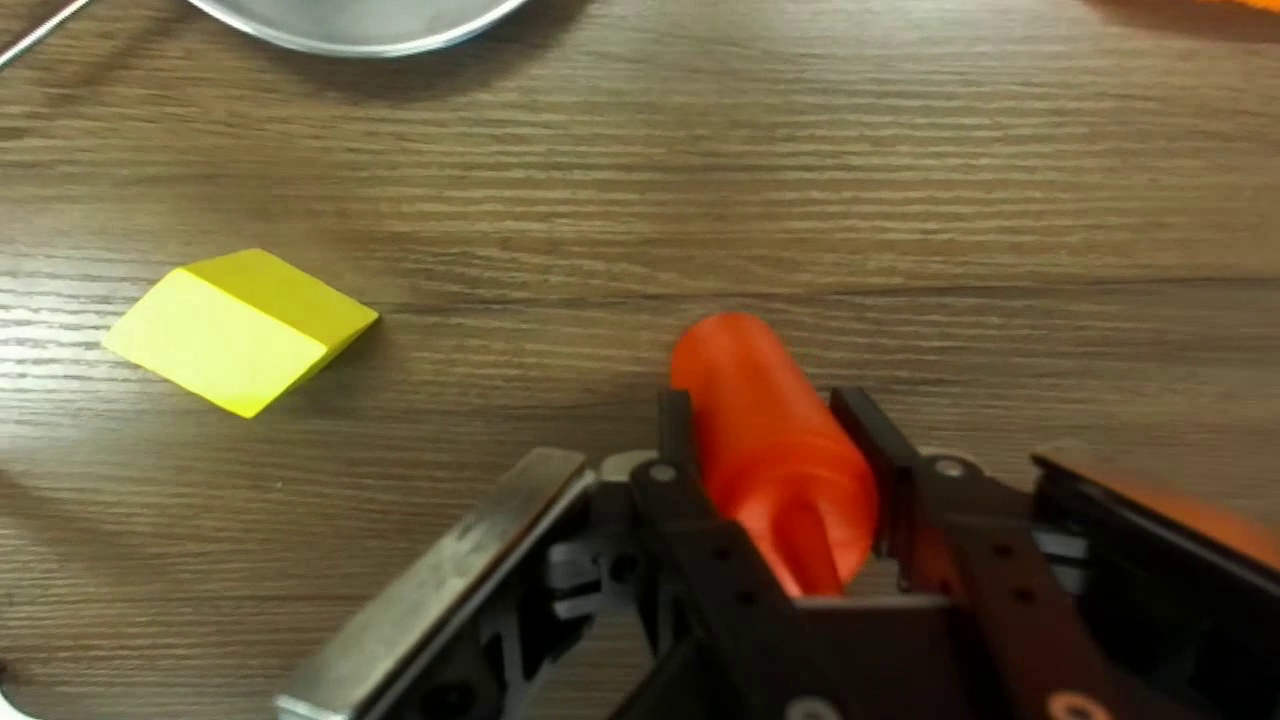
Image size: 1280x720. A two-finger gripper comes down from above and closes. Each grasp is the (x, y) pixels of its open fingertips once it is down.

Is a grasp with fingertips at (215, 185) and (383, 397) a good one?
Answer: Yes

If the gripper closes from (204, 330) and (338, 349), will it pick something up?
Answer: No

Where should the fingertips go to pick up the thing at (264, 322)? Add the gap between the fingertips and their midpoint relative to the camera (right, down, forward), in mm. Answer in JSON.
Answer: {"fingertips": [[213, 409], [327, 220]], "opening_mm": 68, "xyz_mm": [-108, -13, 211]}

